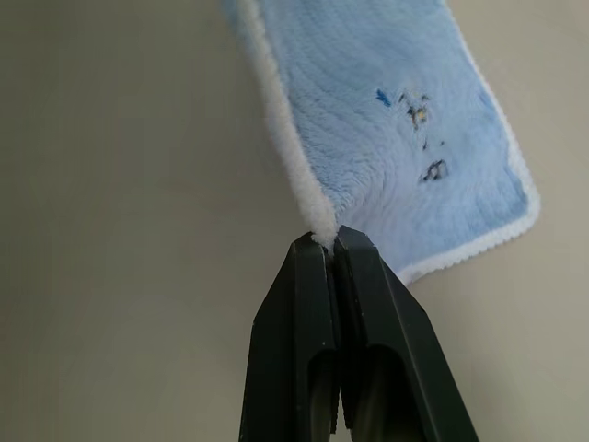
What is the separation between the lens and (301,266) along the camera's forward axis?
0.239 feet

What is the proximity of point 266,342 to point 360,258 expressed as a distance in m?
0.025

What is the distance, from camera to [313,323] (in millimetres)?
62

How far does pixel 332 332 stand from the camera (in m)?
0.061

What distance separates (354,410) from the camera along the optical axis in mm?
65

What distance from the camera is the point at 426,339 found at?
6.2cm

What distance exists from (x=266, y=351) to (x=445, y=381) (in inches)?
1.14

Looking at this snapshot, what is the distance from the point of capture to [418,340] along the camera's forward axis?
6.2 centimetres

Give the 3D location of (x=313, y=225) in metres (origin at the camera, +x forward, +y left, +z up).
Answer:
(0.087, -0.006, -0.001)

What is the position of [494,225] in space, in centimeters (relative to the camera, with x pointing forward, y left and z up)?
(17.3, -9.8, -0.2)

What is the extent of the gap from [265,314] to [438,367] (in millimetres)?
30

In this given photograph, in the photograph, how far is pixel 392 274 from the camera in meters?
0.073

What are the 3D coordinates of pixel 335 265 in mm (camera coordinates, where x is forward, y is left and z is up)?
(78, -10, -10)

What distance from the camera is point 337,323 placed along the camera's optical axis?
0.065 meters

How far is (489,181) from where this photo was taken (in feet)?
0.565
